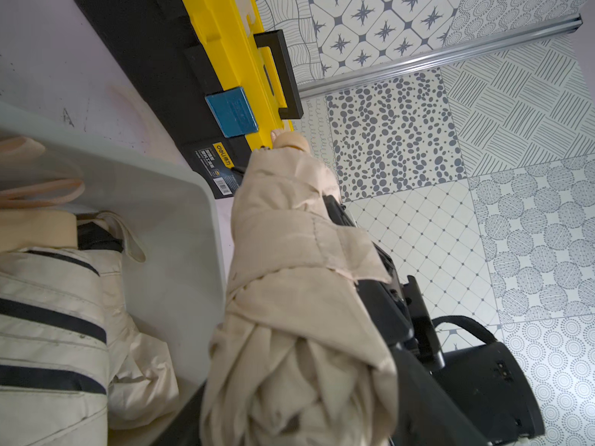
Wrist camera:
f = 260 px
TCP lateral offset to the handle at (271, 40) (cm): left 6.9
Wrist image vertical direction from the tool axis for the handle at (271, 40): up
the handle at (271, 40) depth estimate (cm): 37.9
